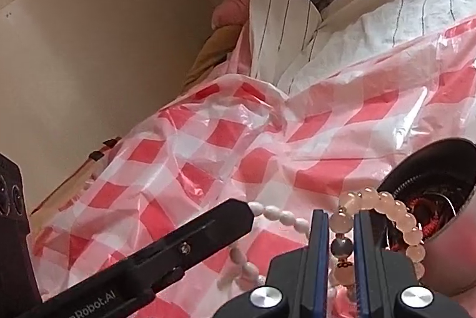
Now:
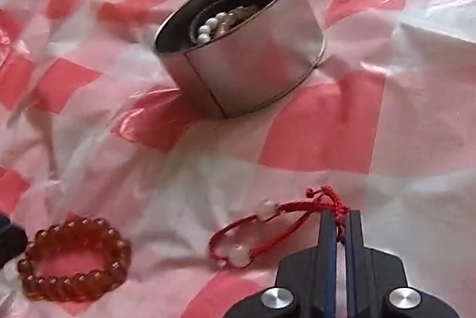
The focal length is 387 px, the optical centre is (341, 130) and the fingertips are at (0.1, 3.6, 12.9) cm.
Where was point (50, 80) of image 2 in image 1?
[258, 253]
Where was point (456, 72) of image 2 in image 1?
out of view
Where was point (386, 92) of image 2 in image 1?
out of view
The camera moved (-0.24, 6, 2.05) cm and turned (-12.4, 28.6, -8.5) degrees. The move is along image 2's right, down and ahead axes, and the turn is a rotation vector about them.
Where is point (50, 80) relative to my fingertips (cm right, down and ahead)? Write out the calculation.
Same point in image 1: (258, 253)
Lens distortion: too large to triangulate
Depth by eye ~ 23.9 cm
Right of the camera ~ -23.0 cm
Down from the camera ~ -3.9 cm
Offset = (right, down, depth) - fingertips = (-23.0, -3.9, 23.9) - (0.1, 3.6, 12.9) = (-23.1, -7.5, 11.0) cm
Would the fingertips close on that exact spot? no
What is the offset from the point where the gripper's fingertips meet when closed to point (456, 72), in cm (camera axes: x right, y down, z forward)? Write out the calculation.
Same point in image 1: out of view, so can't triangulate
Depth by eye ~ 17.7 cm
Right of the camera ~ 5.5 cm
Down from the camera ~ -2.7 cm
Offset = (right, down, depth) - fingertips = (5.5, -2.7, 17.7) - (0.1, 3.6, 12.9) = (5.4, -6.3, 4.8) cm
Would the fingertips close on that exact spot? no
